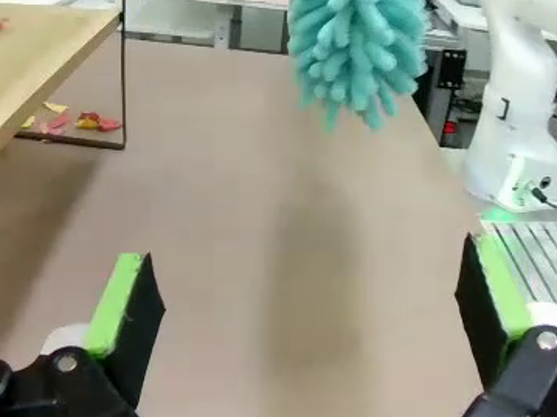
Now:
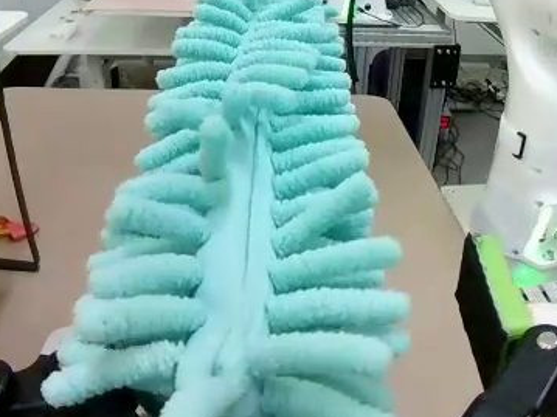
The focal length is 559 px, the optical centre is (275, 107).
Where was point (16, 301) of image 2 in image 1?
[106, 168]
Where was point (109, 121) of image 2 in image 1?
[170, 64]
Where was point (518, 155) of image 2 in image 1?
[501, 117]
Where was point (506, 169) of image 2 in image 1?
[488, 128]
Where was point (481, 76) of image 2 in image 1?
hidden
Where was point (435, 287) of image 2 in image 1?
[422, 186]
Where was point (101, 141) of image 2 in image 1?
[165, 77]
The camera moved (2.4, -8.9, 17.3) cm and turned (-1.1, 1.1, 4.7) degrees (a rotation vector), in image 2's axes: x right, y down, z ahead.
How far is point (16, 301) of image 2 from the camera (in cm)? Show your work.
Same point in image 1: (106, 168)
Lens distortion: too large to triangulate
Depth by eye ≈ 40.3 cm
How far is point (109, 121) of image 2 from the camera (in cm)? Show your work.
Same point in image 1: (170, 64)
Lens distortion: small
With the camera's turn undone = (170, 64) rotated by (1.1, -1.1, -4.7) degrees = (155, 62)
Shift in y = 62 - 121 = -59 px
Pixels from centre = 62 - 107 = -45 px
Depth = (focal length × move down - pixels from centre × move ahead) / shift = (559 × (-8.9) - (-45) × 17.3) / (-59) = (-4975.1 - (-778.5)) / (-59) = -4196.6 / (-59) = 71.1 cm
